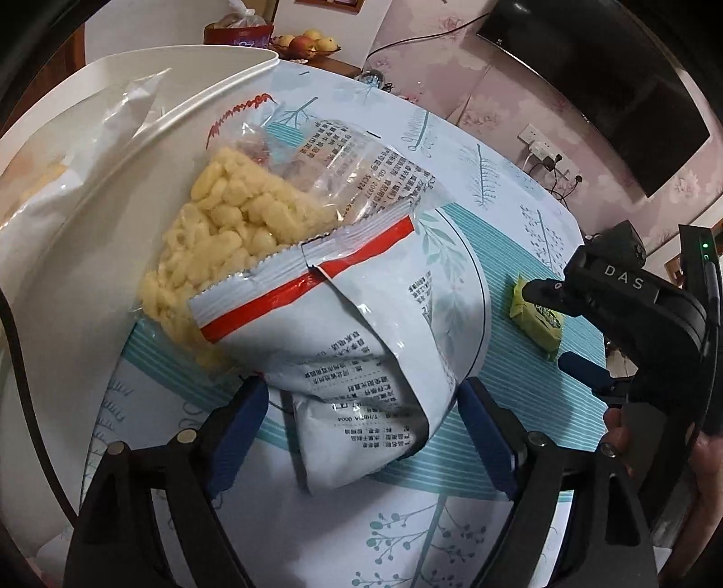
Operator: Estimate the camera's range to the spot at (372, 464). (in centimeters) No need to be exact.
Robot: Estimated at 10 cm.
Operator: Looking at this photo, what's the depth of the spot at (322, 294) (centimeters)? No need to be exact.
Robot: It's about 8 cm away.
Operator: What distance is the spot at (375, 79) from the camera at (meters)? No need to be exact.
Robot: Roughly 0.75 m from the viewpoint.
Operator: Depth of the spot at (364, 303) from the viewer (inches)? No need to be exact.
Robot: Looks like 3 in.
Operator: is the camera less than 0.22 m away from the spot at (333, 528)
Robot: yep
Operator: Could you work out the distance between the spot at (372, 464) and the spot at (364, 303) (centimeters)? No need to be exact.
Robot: Looks like 6 cm.
